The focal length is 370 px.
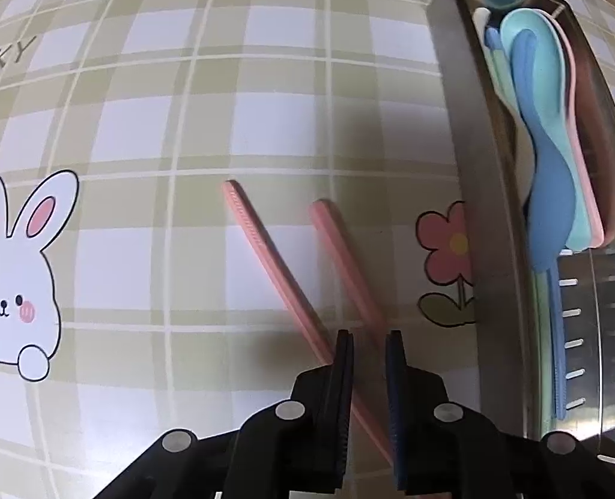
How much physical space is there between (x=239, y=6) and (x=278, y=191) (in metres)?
0.113

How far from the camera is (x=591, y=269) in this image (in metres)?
0.155

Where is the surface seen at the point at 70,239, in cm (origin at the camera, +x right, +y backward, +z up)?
(-10.1, -13.3, 0.4)

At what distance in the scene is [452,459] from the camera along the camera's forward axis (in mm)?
66

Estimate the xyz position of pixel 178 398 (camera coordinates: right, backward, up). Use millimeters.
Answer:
(-50, -125, -55)

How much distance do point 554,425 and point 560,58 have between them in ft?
0.655

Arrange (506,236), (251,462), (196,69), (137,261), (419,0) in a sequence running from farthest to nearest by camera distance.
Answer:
(419,0)
(196,69)
(137,261)
(506,236)
(251,462)

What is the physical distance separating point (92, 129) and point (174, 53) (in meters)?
0.054

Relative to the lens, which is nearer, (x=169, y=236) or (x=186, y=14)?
(x=169, y=236)

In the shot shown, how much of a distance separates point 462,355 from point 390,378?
5.7 centimetres

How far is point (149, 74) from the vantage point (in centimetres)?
15.2

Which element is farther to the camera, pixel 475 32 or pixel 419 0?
pixel 419 0

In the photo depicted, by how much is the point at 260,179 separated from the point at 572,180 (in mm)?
136

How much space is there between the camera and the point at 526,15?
6.21 inches

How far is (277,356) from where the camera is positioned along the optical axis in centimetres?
13.2

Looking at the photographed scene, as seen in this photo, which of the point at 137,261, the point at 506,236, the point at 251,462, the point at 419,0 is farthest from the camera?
the point at 419,0

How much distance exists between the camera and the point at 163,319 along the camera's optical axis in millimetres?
131

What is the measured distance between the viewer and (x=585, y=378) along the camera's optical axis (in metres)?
0.141

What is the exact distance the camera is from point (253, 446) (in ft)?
0.230

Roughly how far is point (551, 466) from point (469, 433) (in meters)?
0.020

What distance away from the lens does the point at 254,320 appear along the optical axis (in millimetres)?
134

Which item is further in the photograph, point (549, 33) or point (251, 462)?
point (549, 33)

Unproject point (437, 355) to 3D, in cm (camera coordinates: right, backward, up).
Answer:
(5.1, -13.8, -4.3)
